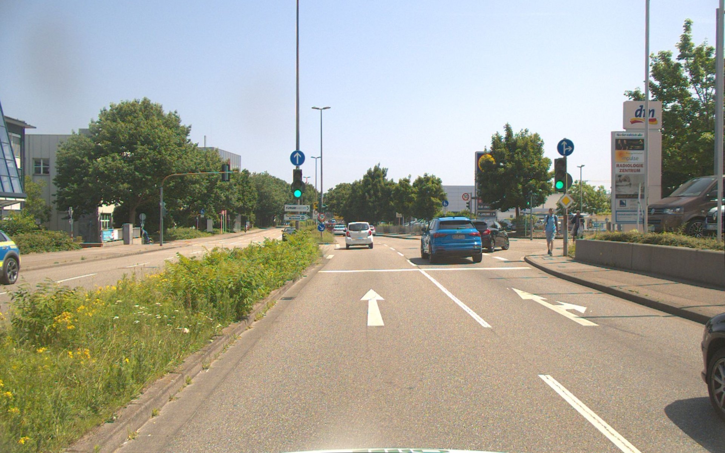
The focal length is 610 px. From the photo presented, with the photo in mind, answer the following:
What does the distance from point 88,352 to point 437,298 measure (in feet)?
25.7

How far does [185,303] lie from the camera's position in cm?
841

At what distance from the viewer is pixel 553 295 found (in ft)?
41.3

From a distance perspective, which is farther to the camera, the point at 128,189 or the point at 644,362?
the point at 128,189

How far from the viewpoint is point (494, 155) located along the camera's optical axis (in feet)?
162

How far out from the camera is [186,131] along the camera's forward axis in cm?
7552

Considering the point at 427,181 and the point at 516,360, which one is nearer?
the point at 516,360

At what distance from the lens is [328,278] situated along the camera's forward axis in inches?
661

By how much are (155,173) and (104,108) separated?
1284cm

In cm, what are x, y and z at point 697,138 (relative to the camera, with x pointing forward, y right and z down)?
(2547, 1374, -334)

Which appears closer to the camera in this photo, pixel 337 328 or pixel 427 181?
pixel 337 328

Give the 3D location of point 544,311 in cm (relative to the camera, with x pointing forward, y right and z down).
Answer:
(1038, 299, 143)

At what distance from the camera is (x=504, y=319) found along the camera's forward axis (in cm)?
954

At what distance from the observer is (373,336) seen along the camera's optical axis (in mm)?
8160

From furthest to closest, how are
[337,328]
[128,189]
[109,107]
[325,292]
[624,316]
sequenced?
[109,107] > [128,189] > [325,292] > [624,316] > [337,328]

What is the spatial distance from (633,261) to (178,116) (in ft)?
218

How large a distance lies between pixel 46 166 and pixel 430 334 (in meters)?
81.2

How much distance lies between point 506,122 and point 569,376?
45.5 meters

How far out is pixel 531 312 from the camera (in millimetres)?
10179

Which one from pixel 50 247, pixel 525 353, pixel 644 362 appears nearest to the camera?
pixel 644 362

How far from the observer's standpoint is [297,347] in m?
7.43

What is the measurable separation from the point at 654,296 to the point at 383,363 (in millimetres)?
6974

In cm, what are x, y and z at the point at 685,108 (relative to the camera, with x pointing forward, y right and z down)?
(2765, 1438, -496)
